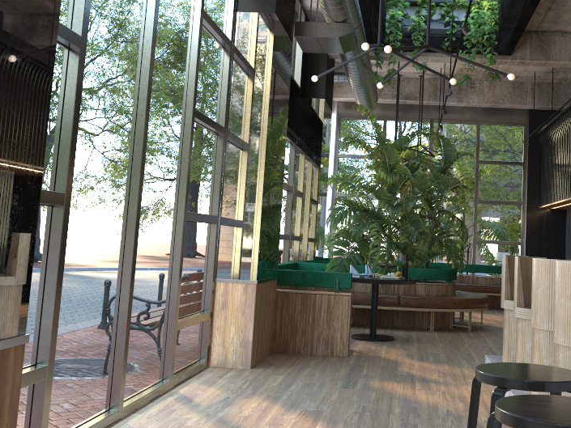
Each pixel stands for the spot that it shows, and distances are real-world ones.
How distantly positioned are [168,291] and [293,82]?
472 centimetres

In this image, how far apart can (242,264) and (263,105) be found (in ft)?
4.82

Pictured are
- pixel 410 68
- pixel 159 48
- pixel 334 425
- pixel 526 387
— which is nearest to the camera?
pixel 526 387

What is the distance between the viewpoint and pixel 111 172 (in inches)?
176

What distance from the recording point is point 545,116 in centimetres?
1396

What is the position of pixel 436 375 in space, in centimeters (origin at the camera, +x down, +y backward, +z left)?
(147, -652, -137)

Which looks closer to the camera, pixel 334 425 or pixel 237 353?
pixel 334 425

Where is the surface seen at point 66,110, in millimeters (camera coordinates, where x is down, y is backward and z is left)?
(-536, -3833, 1113)

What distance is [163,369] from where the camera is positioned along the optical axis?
5.67 meters

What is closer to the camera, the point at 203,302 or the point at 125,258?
the point at 125,258

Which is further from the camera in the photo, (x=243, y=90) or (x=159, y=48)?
(x=243, y=90)

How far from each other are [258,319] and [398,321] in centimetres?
389

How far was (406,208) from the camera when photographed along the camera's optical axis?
10390 millimetres

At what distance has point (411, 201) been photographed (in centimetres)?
1039

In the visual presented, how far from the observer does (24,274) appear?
273 centimetres

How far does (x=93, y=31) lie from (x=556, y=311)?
10.1ft

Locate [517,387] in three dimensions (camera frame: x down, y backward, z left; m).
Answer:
(0.63, -2.57, -0.84)

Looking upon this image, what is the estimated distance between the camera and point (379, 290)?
1030cm

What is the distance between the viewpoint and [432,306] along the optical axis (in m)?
9.73

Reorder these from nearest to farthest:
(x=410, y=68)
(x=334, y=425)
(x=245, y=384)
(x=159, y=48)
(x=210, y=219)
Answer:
(x=334, y=425) → (x=159, y=48) → (x=245, y=384) → (x=210, y=219) → (x=410, y=68)

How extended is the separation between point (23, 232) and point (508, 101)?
12.2 meters

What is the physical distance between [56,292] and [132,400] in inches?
57.1

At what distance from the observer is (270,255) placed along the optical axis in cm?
721
